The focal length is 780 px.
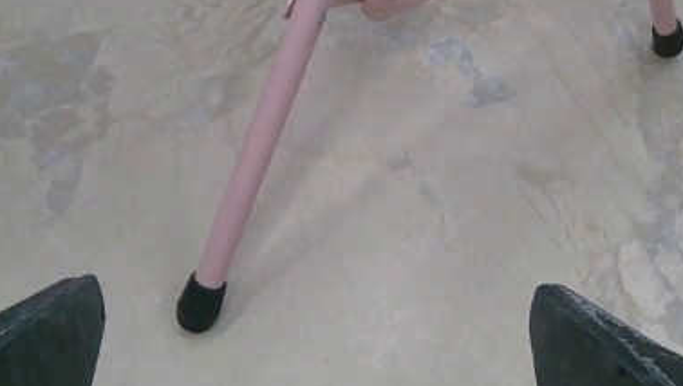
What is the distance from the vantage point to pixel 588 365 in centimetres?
11.4

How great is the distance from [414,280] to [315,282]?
51 mm

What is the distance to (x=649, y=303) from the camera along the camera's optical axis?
410mm

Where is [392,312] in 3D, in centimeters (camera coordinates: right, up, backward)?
(2.5, -5.9, -38.7)

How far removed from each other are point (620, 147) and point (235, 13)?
9.52 inches

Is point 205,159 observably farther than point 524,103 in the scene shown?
No

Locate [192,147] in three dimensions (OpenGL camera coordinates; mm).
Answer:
(-79, 25, -416)

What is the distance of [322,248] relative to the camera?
398 mm

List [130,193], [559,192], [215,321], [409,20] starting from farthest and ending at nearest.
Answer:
[409,20] > [559,192] > [130,193] > [215,321]

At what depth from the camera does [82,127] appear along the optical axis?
0.411 m

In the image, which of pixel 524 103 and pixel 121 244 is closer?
pixel 121 244

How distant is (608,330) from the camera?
11.3cm

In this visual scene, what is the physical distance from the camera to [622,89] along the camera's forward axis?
0.479 m

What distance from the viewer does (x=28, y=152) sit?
0.400m

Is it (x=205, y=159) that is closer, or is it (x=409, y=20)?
(x=205, y=159)

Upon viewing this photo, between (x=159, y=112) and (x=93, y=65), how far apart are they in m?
0.048

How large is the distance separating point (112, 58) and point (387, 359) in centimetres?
22.3

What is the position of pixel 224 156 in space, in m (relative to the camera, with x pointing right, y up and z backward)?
(-0.062, 0.020, -0.415)

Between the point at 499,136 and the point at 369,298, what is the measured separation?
129mm

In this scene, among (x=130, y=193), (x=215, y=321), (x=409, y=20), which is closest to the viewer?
(x=215, y=321)

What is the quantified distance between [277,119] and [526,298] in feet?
0.557

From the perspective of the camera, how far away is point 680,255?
16.86 inches

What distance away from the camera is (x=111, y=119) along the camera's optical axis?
416 millimetres
